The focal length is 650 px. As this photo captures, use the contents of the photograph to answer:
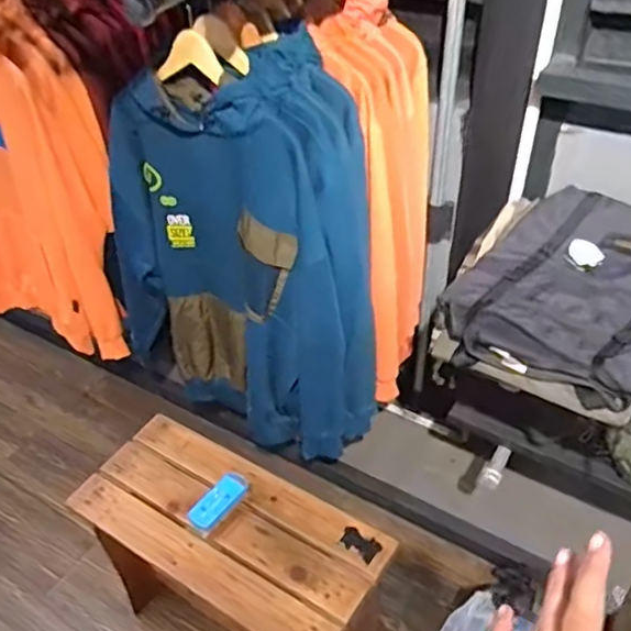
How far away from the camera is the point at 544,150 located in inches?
49.84

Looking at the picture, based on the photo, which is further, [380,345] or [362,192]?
[380,345]

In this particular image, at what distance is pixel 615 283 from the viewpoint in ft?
3.592

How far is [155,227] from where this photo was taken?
1.244m

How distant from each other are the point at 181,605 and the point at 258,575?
0.527m

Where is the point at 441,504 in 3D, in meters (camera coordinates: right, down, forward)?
(0.344, 0.516, 1.751)

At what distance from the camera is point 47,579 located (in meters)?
1.619

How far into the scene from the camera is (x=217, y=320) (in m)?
1.372

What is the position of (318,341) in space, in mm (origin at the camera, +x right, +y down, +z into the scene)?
(5, 52, 1270)

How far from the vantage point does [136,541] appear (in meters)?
1.162

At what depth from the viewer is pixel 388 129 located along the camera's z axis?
3.930ft

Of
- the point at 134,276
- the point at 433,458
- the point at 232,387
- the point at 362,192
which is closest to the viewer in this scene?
the point at 362,192

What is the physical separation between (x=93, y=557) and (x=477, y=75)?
1.389m

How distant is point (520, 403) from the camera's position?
130.6cm

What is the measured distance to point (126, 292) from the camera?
1.399 meters

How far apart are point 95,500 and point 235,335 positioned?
443mm

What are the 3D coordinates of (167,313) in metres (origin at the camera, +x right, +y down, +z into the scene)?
(-0.321, -0.002, 1.402)

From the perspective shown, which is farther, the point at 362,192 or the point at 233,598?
the point at 362,192

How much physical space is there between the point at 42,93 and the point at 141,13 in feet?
1.383

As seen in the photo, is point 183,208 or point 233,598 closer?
point 233,598

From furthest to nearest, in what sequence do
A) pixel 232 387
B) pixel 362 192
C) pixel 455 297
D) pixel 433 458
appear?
pixel 433 458, pixel 232 387, pixel 362 192, pixel 455 297

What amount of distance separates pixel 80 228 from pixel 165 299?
0.279m

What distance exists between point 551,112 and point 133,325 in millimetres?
950
